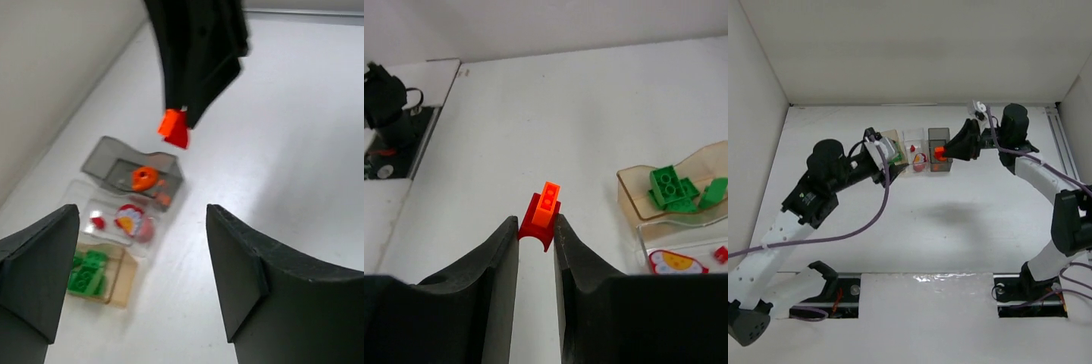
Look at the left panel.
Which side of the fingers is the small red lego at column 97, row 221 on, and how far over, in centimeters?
8.7 to the left

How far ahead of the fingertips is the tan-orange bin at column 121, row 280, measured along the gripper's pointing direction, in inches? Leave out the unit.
3.9

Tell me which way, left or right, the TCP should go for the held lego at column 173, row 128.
right

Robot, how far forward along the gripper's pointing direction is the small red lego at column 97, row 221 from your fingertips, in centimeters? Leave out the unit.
19.7

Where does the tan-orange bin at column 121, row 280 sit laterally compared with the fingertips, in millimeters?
43 to the left

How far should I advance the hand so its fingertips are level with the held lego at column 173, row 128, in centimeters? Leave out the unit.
12.7

